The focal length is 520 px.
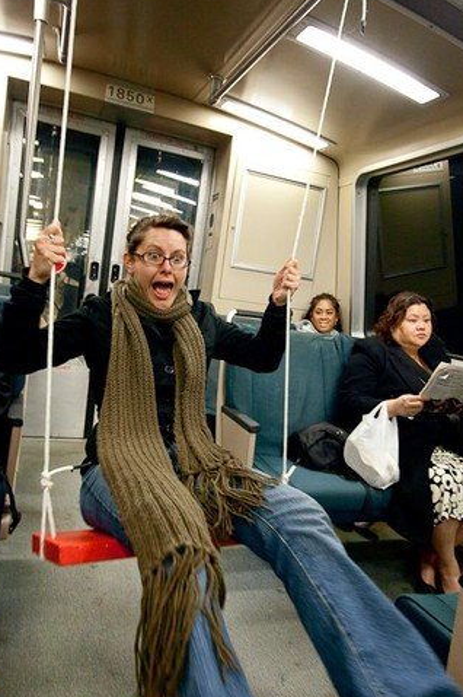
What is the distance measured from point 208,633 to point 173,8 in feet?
9.86

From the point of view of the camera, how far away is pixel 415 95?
3.15 m

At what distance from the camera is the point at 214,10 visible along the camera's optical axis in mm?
2809

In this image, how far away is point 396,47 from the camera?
2768 mm

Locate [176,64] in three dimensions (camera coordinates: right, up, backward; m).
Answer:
(-0.37, 1.92, -3.63)

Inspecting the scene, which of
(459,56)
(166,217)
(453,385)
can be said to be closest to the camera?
(166,217)

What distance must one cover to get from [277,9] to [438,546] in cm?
271

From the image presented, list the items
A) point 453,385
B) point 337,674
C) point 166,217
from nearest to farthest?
1. point 337,674
2. point 166,217
3. point 453,385

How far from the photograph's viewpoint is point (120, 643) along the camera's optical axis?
1769 mm

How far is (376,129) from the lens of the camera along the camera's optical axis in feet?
12.4

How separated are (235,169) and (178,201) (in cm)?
71

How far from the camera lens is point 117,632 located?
1.83 metres

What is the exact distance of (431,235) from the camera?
375 centimetres

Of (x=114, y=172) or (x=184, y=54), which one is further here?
(x=114, y=172)

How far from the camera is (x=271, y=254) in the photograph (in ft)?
15.2

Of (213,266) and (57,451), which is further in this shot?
(213,266)

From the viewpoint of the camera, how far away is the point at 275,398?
269 centimetres

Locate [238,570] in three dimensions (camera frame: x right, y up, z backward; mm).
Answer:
(31, -1028, -2355)

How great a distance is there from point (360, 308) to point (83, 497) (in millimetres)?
3340

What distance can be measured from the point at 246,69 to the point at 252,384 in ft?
6.65

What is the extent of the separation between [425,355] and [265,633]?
1.62 m

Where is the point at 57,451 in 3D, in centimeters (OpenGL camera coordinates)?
(-124, -74, -373)

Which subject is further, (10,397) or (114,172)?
(114,172)
